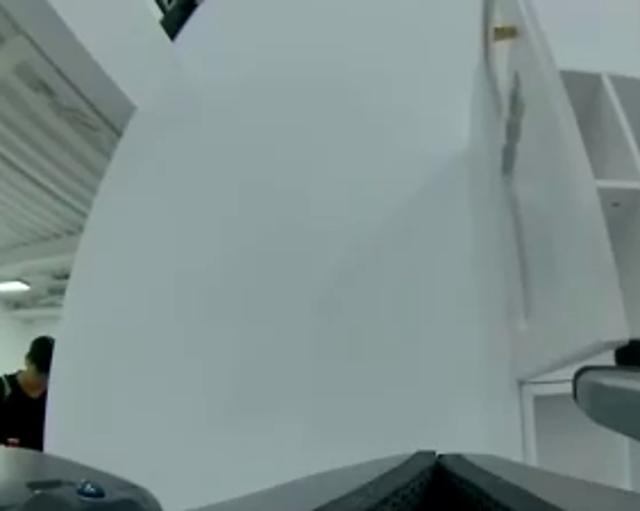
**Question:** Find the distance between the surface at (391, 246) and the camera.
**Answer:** Around 77.5cm

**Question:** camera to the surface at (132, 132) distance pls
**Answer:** Around 137.3cm

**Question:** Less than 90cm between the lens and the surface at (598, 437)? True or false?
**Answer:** True

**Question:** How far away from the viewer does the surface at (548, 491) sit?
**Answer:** Around 5.7cm

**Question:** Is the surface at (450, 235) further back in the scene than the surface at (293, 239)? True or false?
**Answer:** False

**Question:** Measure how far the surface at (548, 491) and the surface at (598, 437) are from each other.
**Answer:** Around 66.4cm

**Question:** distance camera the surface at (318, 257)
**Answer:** Around 82.6cm

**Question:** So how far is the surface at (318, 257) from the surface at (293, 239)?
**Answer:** Around 8.9cm

